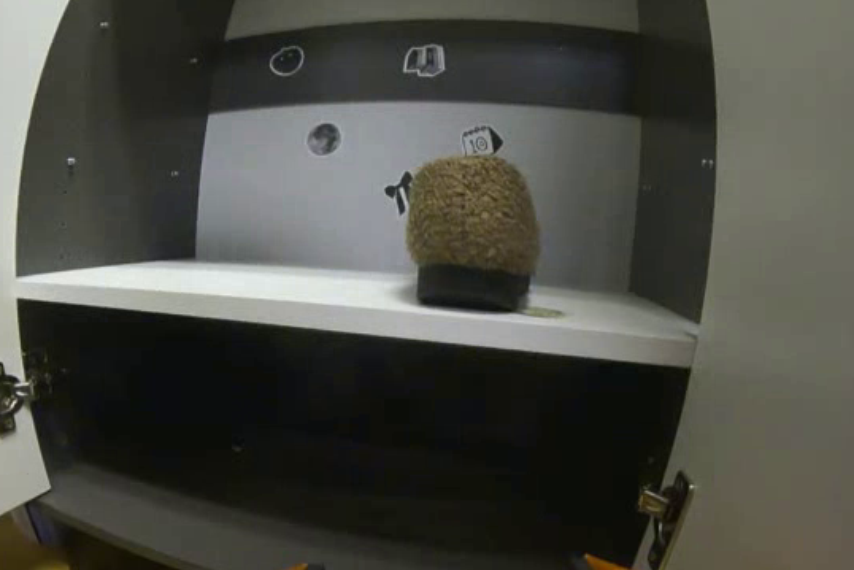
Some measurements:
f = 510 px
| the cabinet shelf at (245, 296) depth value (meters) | 0.271 |
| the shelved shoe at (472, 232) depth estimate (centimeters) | 24.3 |
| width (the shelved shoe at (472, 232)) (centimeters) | 7.0 |
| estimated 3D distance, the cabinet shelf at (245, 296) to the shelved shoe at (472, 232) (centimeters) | 13.2 |
